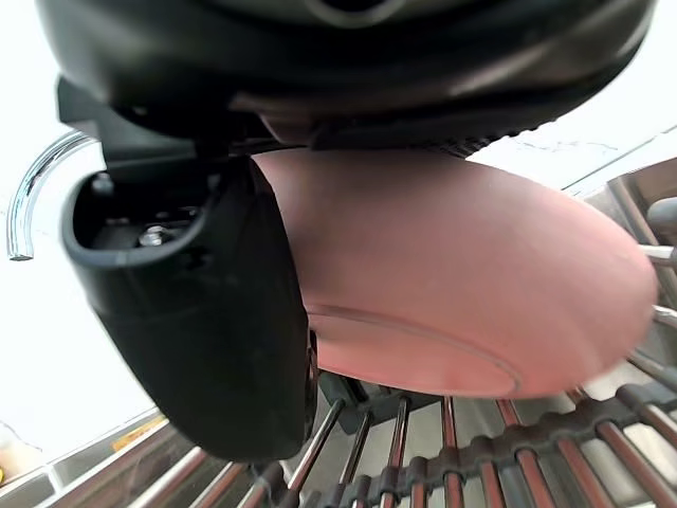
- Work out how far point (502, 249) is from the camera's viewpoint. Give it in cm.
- 8.3 centimeters
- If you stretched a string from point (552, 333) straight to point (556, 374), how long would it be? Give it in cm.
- 1.4 centimeters
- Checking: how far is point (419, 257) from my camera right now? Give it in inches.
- 3.3 inches
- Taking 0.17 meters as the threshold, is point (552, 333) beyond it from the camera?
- nope
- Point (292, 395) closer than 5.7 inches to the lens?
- yep
